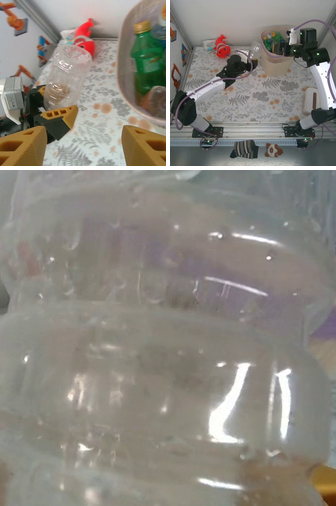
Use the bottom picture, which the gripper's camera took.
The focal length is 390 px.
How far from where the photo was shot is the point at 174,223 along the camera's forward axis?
11.0 centimetres

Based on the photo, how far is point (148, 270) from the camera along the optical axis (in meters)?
0.107

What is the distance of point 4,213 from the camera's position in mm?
464

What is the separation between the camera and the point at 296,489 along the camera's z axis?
75 mm

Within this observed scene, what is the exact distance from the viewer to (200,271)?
0.109m
